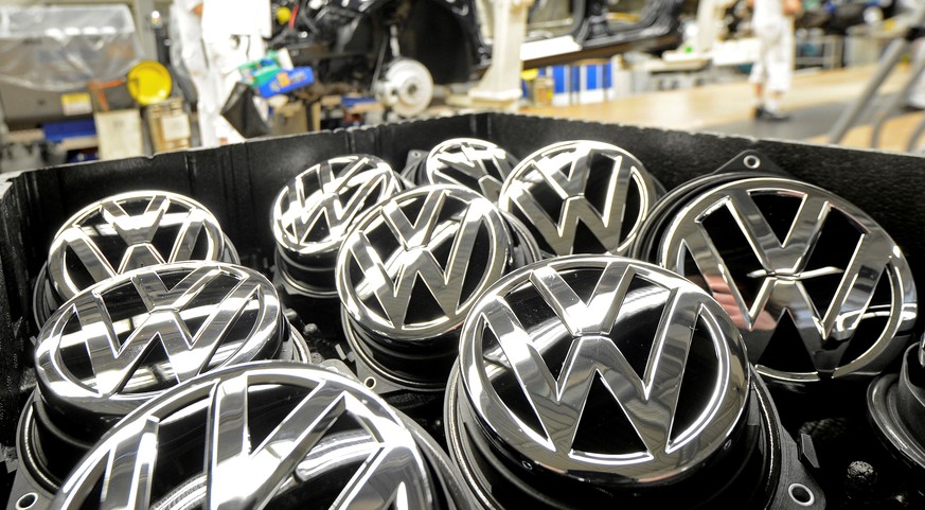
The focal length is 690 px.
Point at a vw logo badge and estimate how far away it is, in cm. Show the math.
Position in the image: (604, 370)
Endpoints: (460, 345), (746, 398)
Size in pixels = √((746 − 460)² + (398 − 345)²) = 291 px
Real size ≈ 11.3 cm
Distance = focal length × real size / size in pixels = 690 × 11.3 / 291 = 26.8 cm
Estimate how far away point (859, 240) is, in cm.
31.7
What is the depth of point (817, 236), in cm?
32.0
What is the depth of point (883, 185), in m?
0.334
